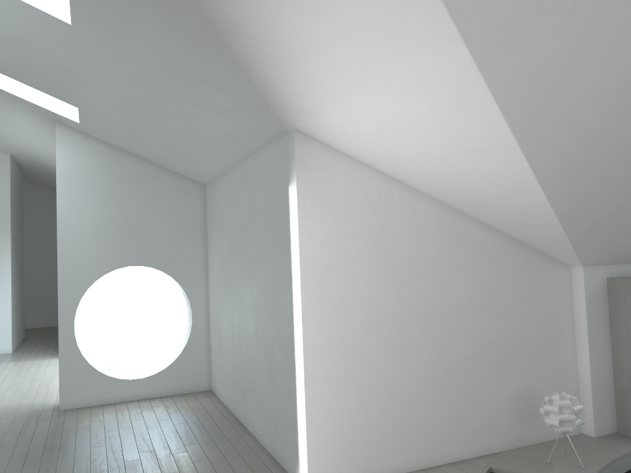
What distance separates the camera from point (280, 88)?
342 centimetres

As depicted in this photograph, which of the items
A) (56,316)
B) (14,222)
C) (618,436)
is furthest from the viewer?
(56,316)

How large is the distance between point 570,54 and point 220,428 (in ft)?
14.8

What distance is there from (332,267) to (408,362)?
38.3 inches

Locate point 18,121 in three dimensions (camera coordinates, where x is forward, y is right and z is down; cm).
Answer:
(726, -395, -132)

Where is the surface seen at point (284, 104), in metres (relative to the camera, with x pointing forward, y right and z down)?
(3.63, -0.20, -0.77)

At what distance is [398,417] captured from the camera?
4159 millimetres

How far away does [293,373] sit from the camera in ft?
13.5

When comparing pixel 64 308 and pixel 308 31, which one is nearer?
pixel 308 31

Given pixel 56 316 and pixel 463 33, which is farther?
pixel 56 316

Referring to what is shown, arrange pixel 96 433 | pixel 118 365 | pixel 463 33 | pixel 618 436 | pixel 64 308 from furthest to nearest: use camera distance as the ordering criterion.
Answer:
pixel 118 365, pixel 64 308, pixel 96 433, pixel 618 436, pixel 463 33

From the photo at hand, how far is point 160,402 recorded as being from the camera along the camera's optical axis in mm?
6440

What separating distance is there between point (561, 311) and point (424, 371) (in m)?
1.49

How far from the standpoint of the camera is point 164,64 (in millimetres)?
3694

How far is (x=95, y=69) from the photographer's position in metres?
4.26

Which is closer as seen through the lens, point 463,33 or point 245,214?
point 463,33

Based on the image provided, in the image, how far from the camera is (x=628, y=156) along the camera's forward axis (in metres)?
3.44

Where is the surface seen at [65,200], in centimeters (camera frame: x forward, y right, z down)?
(644, -295, -23)

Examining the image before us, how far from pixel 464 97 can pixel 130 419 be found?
4963 millimetres

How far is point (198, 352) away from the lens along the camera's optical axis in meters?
6.91

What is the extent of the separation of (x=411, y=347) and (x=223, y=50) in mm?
2584

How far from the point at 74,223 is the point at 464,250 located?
4.53 m

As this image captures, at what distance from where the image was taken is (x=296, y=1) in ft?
8.09
